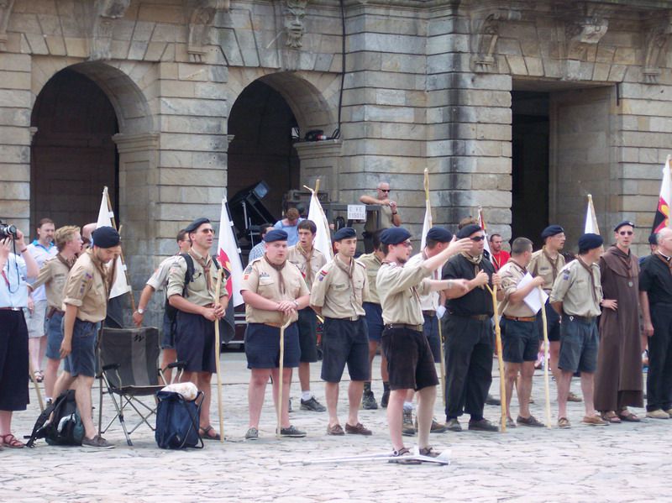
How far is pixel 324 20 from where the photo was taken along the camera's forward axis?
22828mm

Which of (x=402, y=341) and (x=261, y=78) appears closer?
(x=402, y=341)

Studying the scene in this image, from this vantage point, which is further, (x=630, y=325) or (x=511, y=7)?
(x=511, y=7)

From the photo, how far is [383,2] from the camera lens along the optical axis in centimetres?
2273

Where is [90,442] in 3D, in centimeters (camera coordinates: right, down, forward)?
(-199, 155, 1177)

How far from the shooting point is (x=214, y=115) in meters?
21.8

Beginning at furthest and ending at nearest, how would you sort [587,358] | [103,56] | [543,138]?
[543,138]
[103,56]
[587,358]

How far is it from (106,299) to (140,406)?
2924 millimetres

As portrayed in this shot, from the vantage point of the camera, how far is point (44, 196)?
2625 centimetres

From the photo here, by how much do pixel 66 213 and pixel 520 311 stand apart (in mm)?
14615

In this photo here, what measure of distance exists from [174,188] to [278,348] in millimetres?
9353

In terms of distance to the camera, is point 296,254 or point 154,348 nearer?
point 154,348

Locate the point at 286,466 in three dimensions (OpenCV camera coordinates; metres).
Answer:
(-0.37, 1.60, 10.83)

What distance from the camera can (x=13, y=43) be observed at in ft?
65.8

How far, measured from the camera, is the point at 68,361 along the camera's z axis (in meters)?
11.8

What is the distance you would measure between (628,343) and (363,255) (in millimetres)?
2882

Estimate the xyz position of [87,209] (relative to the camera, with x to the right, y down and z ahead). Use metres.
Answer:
(-4.56, -0.77, 26.67)

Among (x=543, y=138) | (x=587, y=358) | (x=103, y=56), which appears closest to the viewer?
(x=587, y=358)

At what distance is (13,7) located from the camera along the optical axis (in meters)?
20.0

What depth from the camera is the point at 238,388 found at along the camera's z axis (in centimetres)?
1642

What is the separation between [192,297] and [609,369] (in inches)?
172

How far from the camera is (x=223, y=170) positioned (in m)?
22.0

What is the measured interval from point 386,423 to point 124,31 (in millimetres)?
9508
